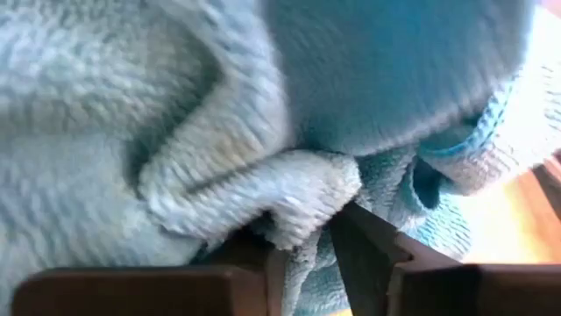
Left/right offset of the teal cloth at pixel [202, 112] with respect to the end effector (cm)? No need to be exact. Write numbers in words.
Three centimetres to the left.

Give me the range from the camera to the teal cloth. [cm] No need to be exact. Write numbers in words.
Seven centimetres.

Where is the teal cloth vertically relative to where my hand is pointing, in the wrist camera image (cm)? No need to be exact. Write numbers in words.
Four centimetres up.

